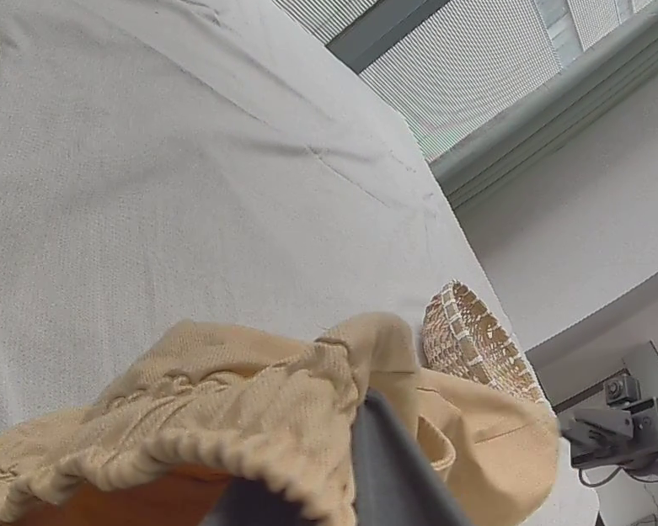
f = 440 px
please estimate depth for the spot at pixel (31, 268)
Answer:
roughly 0.8 feet
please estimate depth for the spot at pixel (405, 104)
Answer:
roughly 5.3 feet
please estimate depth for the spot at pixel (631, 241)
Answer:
roughly 5.7 feet
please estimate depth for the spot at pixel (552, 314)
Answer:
roughly 6.2 feet
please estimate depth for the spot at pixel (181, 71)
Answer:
roughly 1.6 feet
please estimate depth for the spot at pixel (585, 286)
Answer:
roughly 6.0 feet
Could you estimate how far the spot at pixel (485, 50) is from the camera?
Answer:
roughly 4.9 feet
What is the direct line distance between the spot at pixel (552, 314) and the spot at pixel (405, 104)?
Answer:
roughly 3.8 feet
